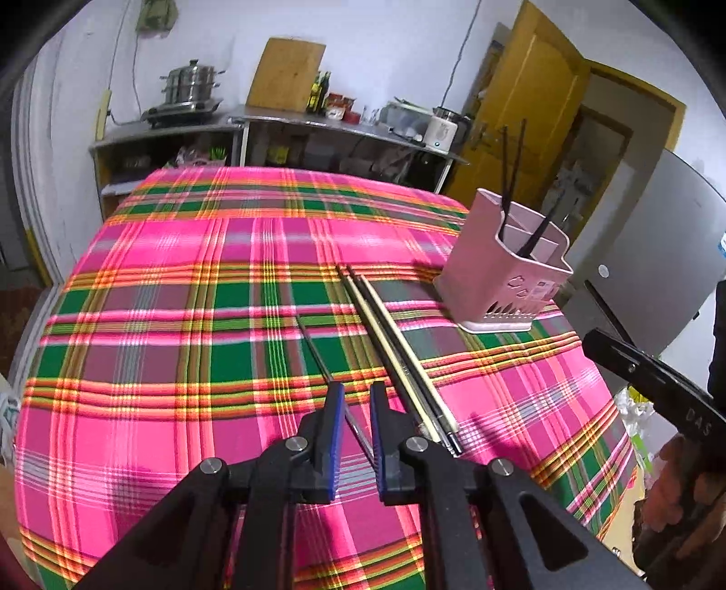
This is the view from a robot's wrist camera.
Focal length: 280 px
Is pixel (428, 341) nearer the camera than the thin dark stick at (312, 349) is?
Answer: No.
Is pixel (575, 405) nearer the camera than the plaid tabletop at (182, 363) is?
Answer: No.
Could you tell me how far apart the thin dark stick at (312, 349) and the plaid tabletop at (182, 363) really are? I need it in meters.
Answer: Estimated: 0.114 meters.
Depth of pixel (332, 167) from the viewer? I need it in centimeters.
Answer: Somewhere near 143.0 centimeters.
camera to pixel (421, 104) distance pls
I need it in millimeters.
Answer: Roughly 1333 millimeters from the viewpoint.
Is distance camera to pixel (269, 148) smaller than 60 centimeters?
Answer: No.
